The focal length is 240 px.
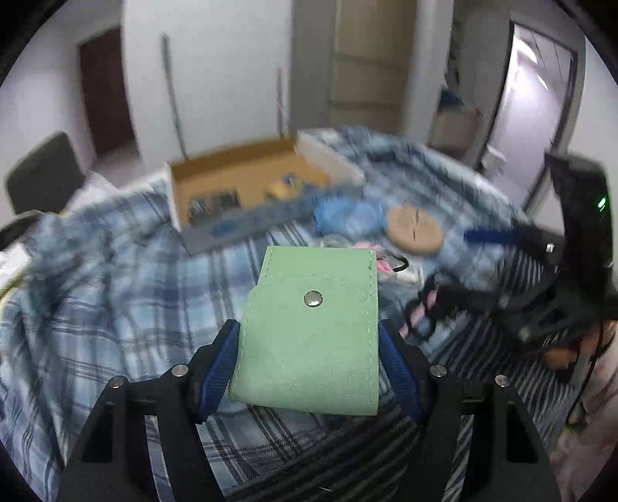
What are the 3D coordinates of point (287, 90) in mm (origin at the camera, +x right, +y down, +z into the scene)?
(-134, -1073, 1214)

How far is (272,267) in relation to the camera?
14.1 centimetres

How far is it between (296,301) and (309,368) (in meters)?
0.036

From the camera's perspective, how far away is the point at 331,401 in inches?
3.51

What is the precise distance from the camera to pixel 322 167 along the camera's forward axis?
37.1 centimetres

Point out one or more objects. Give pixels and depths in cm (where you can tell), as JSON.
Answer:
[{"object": "plaid cloth", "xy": [97, 309]}, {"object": "cardboard box", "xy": [216, 182], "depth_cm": 33.5}, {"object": "green pouch", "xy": [309, 332], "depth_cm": 11.1}]

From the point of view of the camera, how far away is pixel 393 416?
0.119m

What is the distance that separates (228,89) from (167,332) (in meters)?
1.396

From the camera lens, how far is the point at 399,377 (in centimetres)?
7.9

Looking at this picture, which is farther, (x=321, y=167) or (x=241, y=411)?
(x=321, y=167)

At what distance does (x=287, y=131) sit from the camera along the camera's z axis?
1.436m

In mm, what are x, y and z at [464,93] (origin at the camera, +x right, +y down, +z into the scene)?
(1638, -1763, 1622)

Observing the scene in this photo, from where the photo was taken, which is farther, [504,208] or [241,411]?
[504,208]

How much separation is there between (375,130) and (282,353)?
1374mm

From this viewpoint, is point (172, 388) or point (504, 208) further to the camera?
point (504, 208)

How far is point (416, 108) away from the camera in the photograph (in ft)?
4.122

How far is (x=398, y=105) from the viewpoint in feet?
3.609
